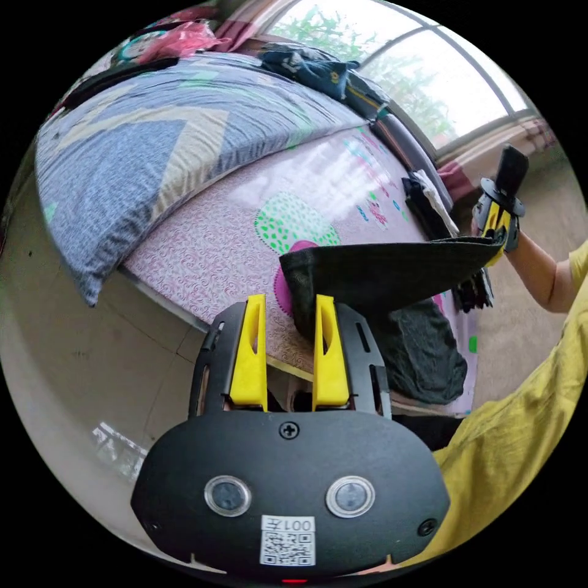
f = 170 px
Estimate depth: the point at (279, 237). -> approx. 10.4 inches
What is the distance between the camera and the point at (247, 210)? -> approx. 9.6 inches
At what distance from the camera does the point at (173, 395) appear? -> approx. 28.7 inches
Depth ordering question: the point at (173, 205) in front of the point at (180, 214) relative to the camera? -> yes
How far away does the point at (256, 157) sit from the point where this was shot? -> approx. 9.5 inches
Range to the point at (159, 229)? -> approx. 6.8 inches
